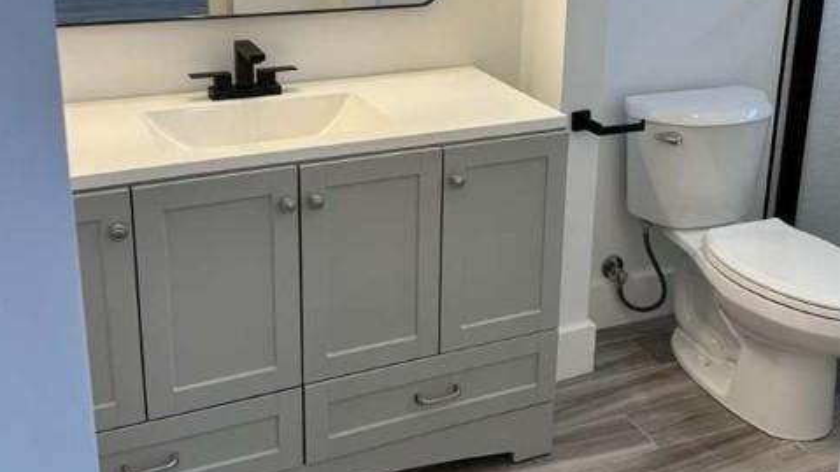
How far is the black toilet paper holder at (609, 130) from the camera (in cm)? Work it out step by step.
Edges: (569, 117), (644, 130)
True span ≈ 20.0 cm
Apparent span = sqrt((644 - 569)^2 + (130 - 117)^2) = 76 px
Focal length ≈ 960 px
Distance = focal length * true span / apparent span = 960 * 20.0 / 76 = 252.6 cm
